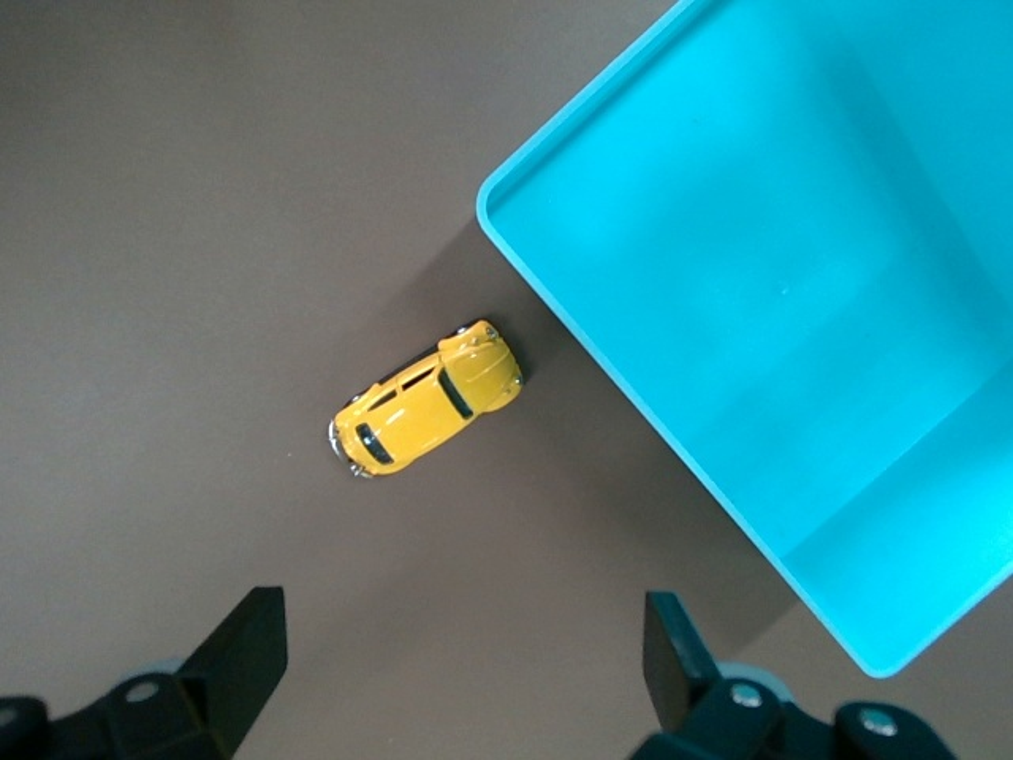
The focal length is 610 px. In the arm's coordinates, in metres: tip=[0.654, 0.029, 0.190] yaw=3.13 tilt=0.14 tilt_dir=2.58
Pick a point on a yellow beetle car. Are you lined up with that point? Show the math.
Yellow beetle car: pixel (466, 379)
Going straight down, the gripper lands at: (449, 439)
Error right in the picture ≈ 0.010 m
Error up in the picture ≈ 0.030 m
Picture right, in the arm's axes = (cos(yaw), sin(yaw)) = (cos(3.13), sin(3.13)) = (-1.000, 0.012)
Picture up, in the arm's axes = (-sin(yaw), cos(yaw)) = (-0.012, -1.000)
Move = error right × picture right + error up × picture up = 0.010 × (-1.000, 0.012) + 0.030 × (-0.012, -1.000) = (-0.010, -0.030) m
Goal = tip + move = (0.654, 0.029) + (-0.010, -0.030) = (0.644, -0.001) m
Length of the move = √((-0.010)² + (-0.030)²) = 0.032 m
Lined up (within 0.02 m)? 0.032 ≥ 0.02, so no
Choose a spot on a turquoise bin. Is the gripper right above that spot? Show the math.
Turquoise bin: pixel (762, 217)
Going straight down, the gripper lands at: (449, 439)
Error right in the picture ≈ 0.184 m
Error up in the picture ≈ 0.114 m
Picture right, in the arm's axes = (cos(yaw), sin(yaw)) = (cos(3.13), sin(3.13)) = (-1.000, 0.012)
Picture up, in the arm's axes = (-sin(yaw), cos(yaw)) = (-0.012, -1.000)
Move = error right × picture right + error up × picture up = 0.184 × (-1.000, 0.012) + 0.114 × (-0.012, -1.000) = (-0.185, -0.112) m
Goal = tip + move = (0.654, 0.029) + (-0.185, -0.112) = (0.469, -0.083) m
Length of the move = √((-0.185)² + (-0.112)²) = 0.216 m
Lined up (within 0.02 m)? 0.216 ≥ 0.02, so no
